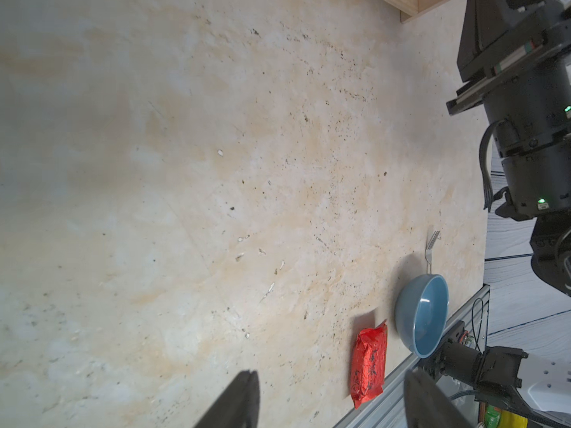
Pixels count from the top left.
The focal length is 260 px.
To protect a centred gripper from the blue bowl at (415, 317), on which side should a bumper pad go, left or right? right
Which direction, left or right, would the angled red packet at (368, 354) travel in this view if relocated farther from the gripper on the same side? right
Which way should the camera pan to push the blue bowl at (415, 317) out of the frame as quickly as possible: left or right? left
